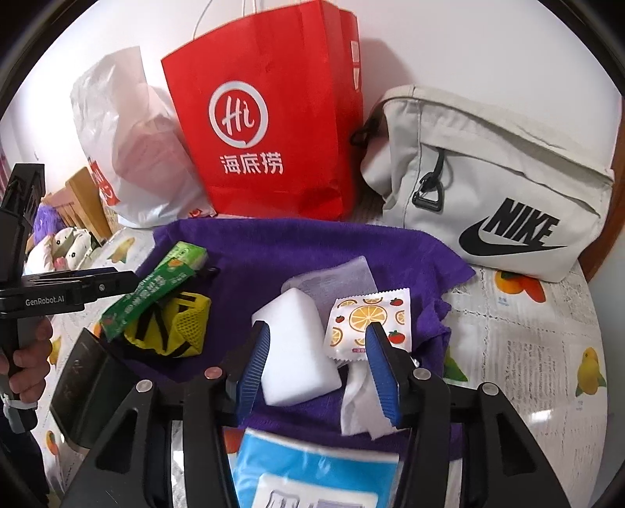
From where this photo was taken, how far away is the point at 238,271? -> 26.9cm
Is the crumpled white tissue near 363,398 or is the blue tissue pack near 312,469 the farther one from the camera? -> The crumpled white tissue
between the white sponge near 297,351 and the grey Nike bag near 488,187 which is further from camera -> The grey Nike bag
Compute the depth of the point at 287,451 in camera coordinates. -> 10.1cm
Tell me how far into the scene the grey pouch near 336,281 sits, measured from the camera. -> 22.6cm
What's the length of the vector from the white sponge near 297,351 to the grey Nike bag near 488,187? -> 22.2cm
